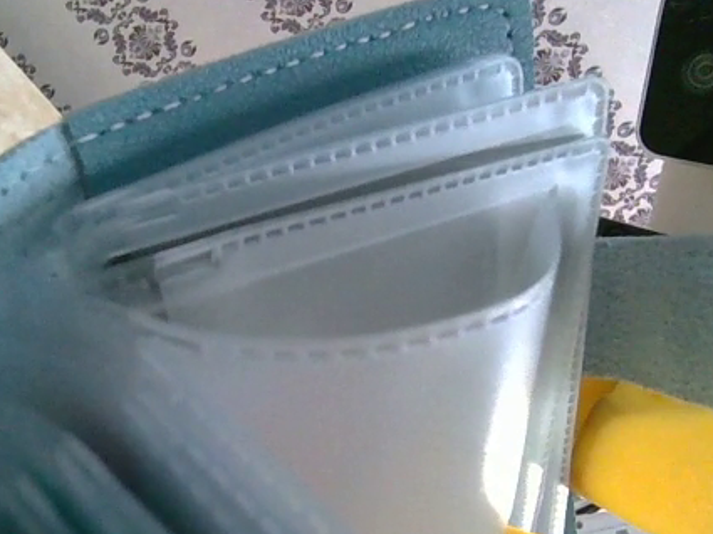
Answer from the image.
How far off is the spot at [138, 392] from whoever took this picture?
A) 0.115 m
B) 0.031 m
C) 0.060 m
C)
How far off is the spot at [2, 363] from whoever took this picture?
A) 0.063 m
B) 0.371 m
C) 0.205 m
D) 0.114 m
A)
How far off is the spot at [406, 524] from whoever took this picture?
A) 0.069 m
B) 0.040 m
A)
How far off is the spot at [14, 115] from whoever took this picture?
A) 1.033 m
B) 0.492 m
B)
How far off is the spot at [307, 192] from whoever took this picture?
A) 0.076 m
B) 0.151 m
A)
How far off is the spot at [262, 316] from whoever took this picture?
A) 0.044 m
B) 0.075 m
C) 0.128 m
B)
